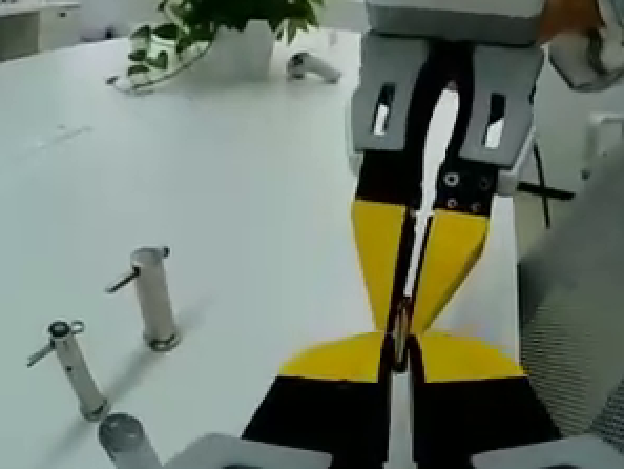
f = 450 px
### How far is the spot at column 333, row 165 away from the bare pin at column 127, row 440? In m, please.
Approximately 0.446 m

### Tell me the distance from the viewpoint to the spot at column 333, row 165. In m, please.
Approximately 0.548 m

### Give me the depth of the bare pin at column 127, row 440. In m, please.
Approximately 0.147 m

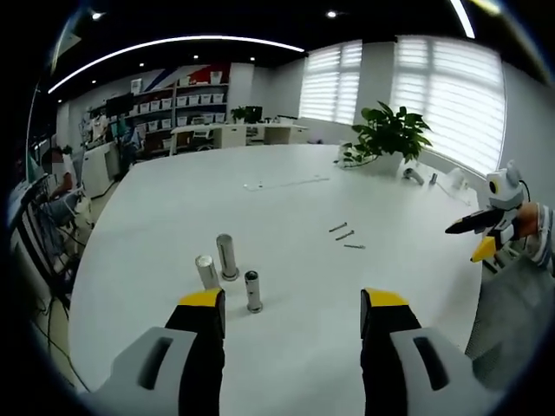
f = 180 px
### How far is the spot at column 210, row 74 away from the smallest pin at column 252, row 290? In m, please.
Approximately 5.518 m

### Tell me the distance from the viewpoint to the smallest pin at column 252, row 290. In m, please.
Approximately 0.167 m

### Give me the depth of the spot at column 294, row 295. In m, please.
Approximately 0.218 m

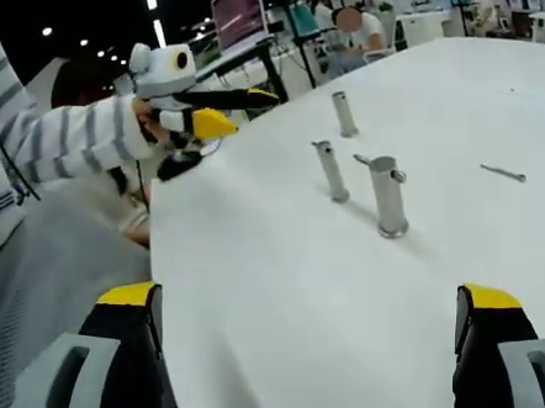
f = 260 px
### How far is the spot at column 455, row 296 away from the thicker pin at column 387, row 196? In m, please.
Approximately 0.086 m

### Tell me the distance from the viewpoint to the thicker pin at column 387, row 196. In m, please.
Approximately 0.170 m

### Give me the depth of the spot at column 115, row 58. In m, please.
Approximately 4.213 m

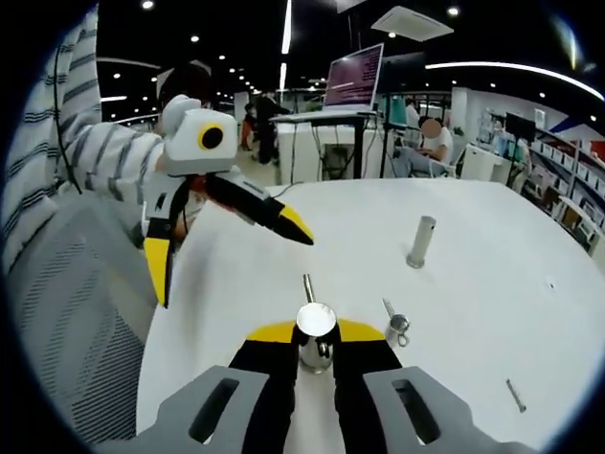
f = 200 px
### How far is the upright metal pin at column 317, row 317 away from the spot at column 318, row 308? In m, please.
Approximately 0.005 m

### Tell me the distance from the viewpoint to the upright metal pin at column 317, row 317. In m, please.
Approximately 0.096 m

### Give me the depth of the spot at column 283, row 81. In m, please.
Approximately 4.260 m

